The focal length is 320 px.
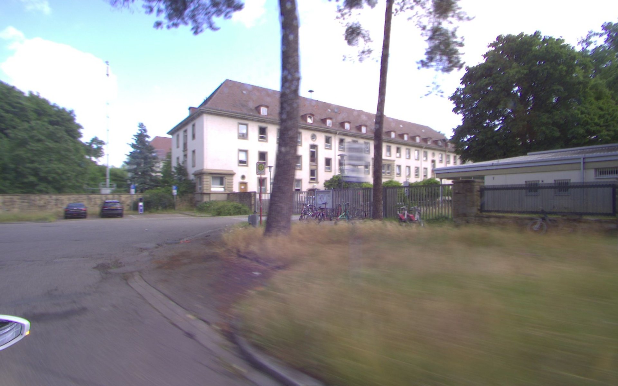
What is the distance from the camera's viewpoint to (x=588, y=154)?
1844 cm

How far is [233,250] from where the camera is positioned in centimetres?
885

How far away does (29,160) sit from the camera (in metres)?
40.1

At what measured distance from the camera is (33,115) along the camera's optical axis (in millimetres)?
51162

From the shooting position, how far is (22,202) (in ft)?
104

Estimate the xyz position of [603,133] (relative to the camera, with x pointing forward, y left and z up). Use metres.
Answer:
(26.17, -24.36, 5.26)

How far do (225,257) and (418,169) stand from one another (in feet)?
206

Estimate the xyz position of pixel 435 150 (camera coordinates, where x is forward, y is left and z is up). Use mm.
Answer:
(69226, -27741, 10243)

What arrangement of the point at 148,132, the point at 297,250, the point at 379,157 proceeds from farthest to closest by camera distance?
the point at 148,132 → the point at 379,157 → the point at 297,250

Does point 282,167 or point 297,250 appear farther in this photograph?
point 282,167

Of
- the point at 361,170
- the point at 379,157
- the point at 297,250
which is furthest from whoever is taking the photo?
the point at 379,157

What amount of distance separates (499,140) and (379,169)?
25932 mm

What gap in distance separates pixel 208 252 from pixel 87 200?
33597mm

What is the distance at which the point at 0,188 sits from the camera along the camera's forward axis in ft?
122

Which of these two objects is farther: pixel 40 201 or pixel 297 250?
pixel 40 201

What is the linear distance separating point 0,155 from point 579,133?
60.1 m

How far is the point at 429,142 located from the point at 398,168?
13179mm

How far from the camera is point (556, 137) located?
2904cm

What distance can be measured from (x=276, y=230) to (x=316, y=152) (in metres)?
42.0

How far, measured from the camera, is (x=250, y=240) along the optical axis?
9.08 metres

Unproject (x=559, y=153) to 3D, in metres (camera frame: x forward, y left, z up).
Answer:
(23.08, -18.27, 3.21)

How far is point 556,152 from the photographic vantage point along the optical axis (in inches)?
933

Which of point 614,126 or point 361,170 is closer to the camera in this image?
point 361,170
